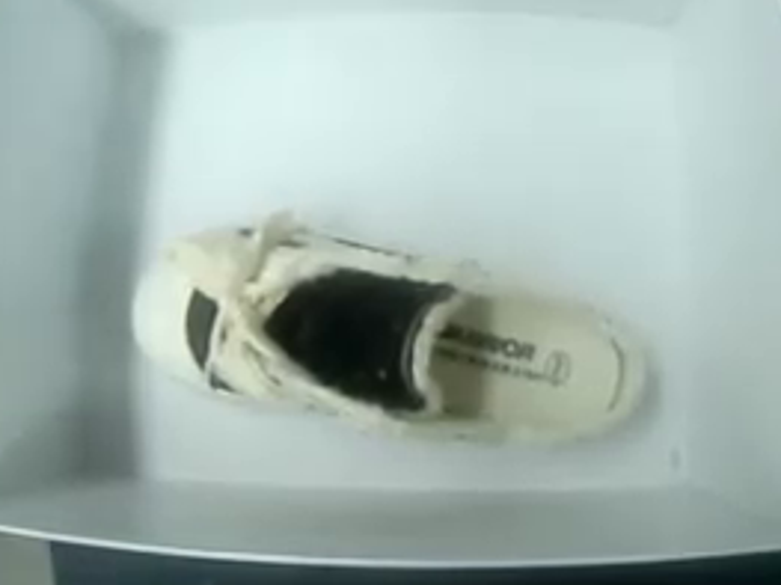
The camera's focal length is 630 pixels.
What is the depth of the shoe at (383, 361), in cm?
26.8
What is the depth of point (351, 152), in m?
0.342
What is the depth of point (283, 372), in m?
0.257
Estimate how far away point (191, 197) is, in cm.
34.2
